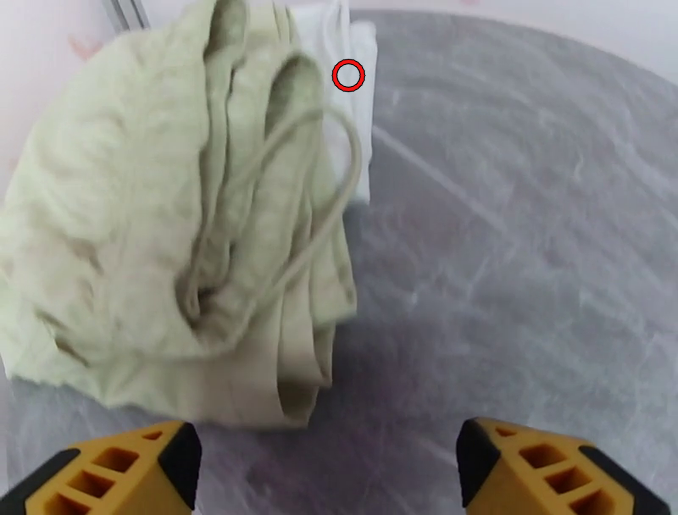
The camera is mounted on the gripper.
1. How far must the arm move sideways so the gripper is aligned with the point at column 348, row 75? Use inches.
Right: 0.5 inches
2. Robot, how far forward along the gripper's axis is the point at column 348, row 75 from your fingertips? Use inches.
Around 8.7 inches
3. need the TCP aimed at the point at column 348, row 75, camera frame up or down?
Up
